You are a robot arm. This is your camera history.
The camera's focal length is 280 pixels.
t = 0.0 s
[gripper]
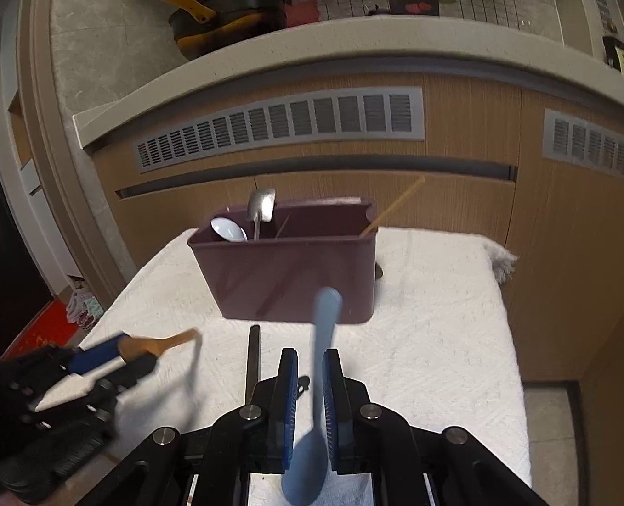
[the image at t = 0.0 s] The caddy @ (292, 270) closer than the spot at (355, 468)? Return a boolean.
false
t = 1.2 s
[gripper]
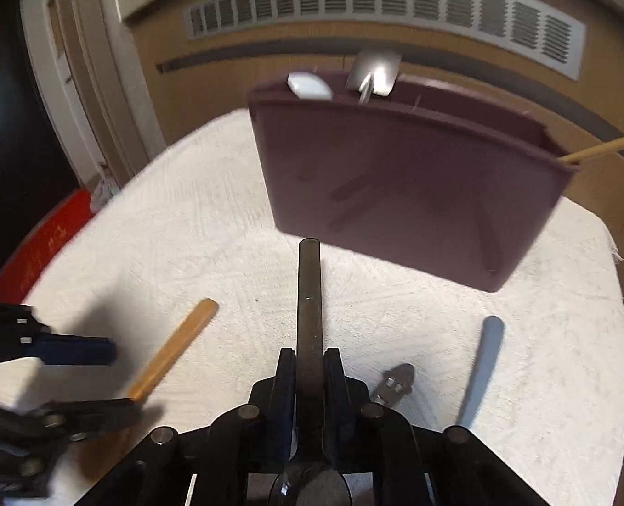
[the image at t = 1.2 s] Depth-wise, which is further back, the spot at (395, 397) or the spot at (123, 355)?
the spot at (123, 355)
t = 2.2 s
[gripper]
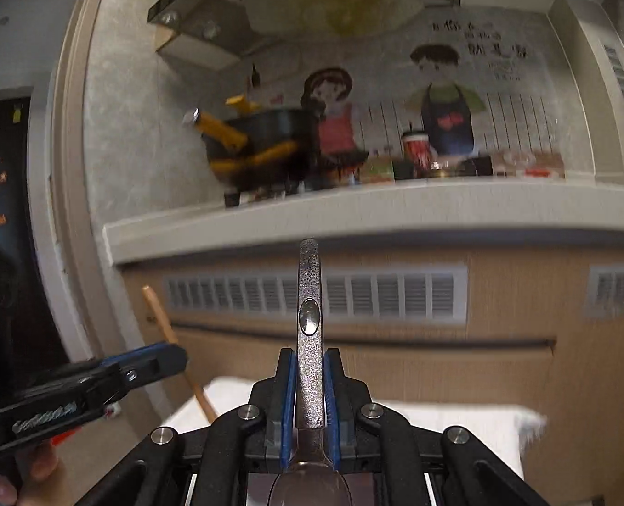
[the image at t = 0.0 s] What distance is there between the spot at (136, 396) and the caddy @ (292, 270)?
about 219 mm
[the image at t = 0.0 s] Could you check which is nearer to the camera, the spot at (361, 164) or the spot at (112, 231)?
the spot at (361, 164)
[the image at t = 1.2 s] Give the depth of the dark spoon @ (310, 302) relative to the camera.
about 154 mm
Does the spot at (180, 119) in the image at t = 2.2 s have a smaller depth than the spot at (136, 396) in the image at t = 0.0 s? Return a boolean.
false
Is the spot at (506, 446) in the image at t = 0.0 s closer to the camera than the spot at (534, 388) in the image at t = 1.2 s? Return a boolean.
false
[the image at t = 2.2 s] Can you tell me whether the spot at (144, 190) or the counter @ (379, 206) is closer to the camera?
the counter @ (379, 206)
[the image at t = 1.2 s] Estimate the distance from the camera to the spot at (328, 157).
about 147 mm
